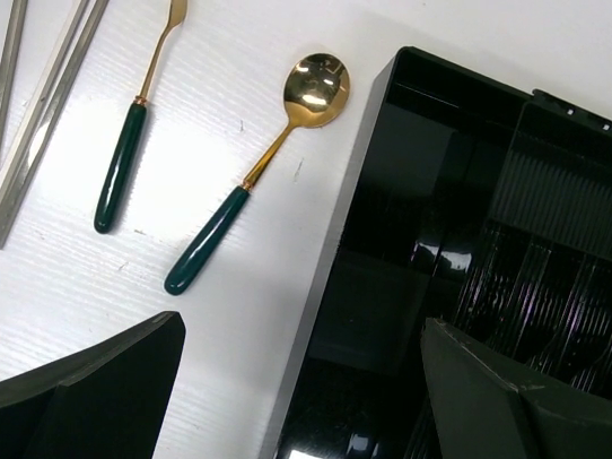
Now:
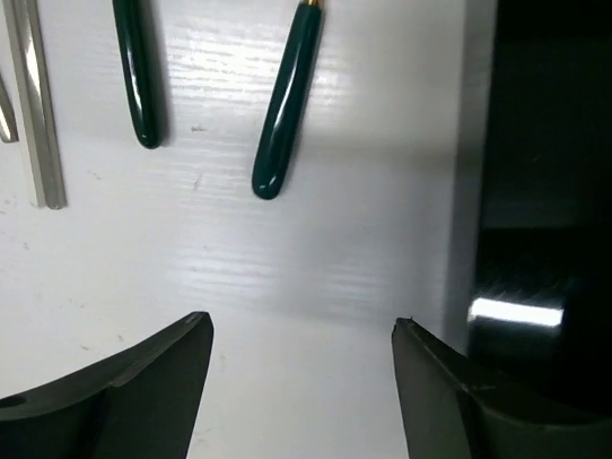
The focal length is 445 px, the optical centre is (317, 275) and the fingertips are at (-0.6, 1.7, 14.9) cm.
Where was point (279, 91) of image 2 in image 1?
[207, 229]
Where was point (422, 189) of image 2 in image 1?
[279, 318]
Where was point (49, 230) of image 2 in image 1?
out of view
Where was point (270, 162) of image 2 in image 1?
[183, 271]
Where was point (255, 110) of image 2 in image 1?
[186, 234]
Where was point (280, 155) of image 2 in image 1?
[192, 269]
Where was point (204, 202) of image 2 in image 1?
[122, 282]
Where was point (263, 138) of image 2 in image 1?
[185, 254]
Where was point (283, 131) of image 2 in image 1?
[201, 254]
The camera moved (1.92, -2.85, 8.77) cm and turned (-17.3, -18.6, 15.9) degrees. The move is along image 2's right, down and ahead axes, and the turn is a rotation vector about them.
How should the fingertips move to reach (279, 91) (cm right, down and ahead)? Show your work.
In image 1: (207, 229)
Lens distortion: small
With the camera's turn undone = (207, 229) rotated by (17.3, 18.6, -15.9) degrees = (322, 103)
Shift in x = 322 − 279 = 43 px
Pixels from centre = 322 − 317 = 5 px
Depth = (focal length × move right − pixels from centre × move ahead) ÷ shift = (445 × 1.92 − 5 × 8.77) ÷ 43 = (854.4 − 43.85) ÷ 43 = 810.55 ÷ 43 = 18.8 cm
Right of the camera = (x − centre x) × depth ÷ focal length = (279 − 317) × 18.8 ÷ 445 = -1.6 cm
Down from the camera = (y − centre y) × depth ÷ focal length = (91 − 275) × 18.8 ÷ 445 = -7.8 cm
Offset = (right, down, depth) − fingertips = (-1.6, -7.8, 18.8) − (-0.6, 1.7, 14.9) = (-1.0, -9.5, 3.9) cm
Between the fingers? no
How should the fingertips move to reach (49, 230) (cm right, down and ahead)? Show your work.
In image 1: out of view, so can't triangulate
Depth ≈ 23.9 cm
Right of the camera ≈ -14.6 cm
Down from the camera ≈ -2.5 cm
Offset = (right, down, depth) − fingertips = (-14.6, -2.5, 23.9) − (-0.6, 1.7, 14.9) = (-14.0, -4.2, 9.0) cm
Between the fingers? no
